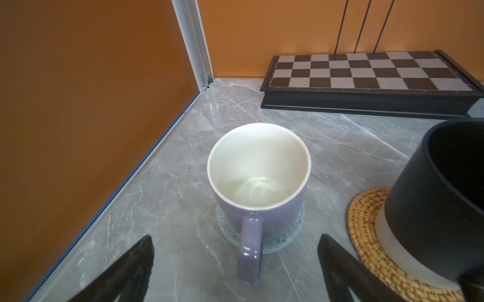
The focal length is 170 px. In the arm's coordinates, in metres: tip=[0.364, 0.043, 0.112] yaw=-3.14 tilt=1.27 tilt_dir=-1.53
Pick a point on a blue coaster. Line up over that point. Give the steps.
Blue coaster: pixel (285, 240)
Spot straight below the gripper: (239, 259)
Gap right in the picture ≈ 0.043 m
Gap up in the picture ≈ 0.032 m
Picture right, in the arm's axes = (cos(yaw), sin(yaw)) = (cos(-3.14), sin(-3.14)) = (-1.000, -0.002)
Picture up, in the arm's axes = (-sin(yaw), cos(yaw)) = (0.002, -1.000)
Move = gap right · picture right + gap up · picture up = 0.043 · (-1.000, -0.002) + 0.032 · (0.002, -1.000) = (-0.043, -0.032) m
Goal = tip + move = (0.364, 0.043) + (-0.043, -0.032) = (0.321, 0.011) m
Distance to move = √((-0.043)² + (-0.032)²) = 0.054 m
Lined up before the move (within 0.02 m)? 0.054 ≥ 0.02, so no
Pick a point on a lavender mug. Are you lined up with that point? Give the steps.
Lavender mug: pixel (261, 217)
Spot straight below the gripper: (239, 259)
Gap right in the picture ≈ 0.018 m
Gap up in the picture ≈ 0.022 m
Picture right, in the arm's axes = (cos(yaw), sin(yaw)) = (cos(-3.14), sin(-3.14)) = (-1.000, -0.002)
Picture up, in the arm's axes = (-sin(yaw), cos(yaw)) = (0.002, -1.000)
Move = gap right · picture right + gap up · picture up = 0.018 · (-1.000, -0.002) + 0.022 · (0.002, -1.000) = (-0.018, -0.022) m
Goal = tip + move = (0.364, 0.043) + (-0.018, -0.022) = (0.346, 0.021) m
Distance to move = √((-0.018)² + (-0.022)²) = 0.028 m
Lined up (within 0.02 m)? 0.028 ≥ 0.02, so no
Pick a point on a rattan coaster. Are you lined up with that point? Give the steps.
Rattan coaster: pixel (367, 222)
Spot straight below the gripper: (239, 259)
Gap right in the picture ≈ 0.131 m
Gap up in the picture ≈ 0.045 m
Picture right, in the arm's axes = (cos(yaw), sin(yaw)) = (cos(-3.14), sin(-3.14)) = (-1.000, -0.002)
Picture up, in the arm's axes = (-sin(yaw), cos(yaw)) = (0.002, -1.000)
Move = gap right · picture right + gap up · picture up = 0.131 · (-1.000, -0.002) + 0.045 · (0.002, -1.000) = (-0.131, -0.045) m
Goal = tip + move = (0.364, 0.043) + (-0.131, -0.045) = (0.233, -0.002) m
Distance to move = √((-0.131)² + (-0.045)²) = 0.139 m
Lined up (within 0.02 m)? 0.139 ≥ 0.02, so no
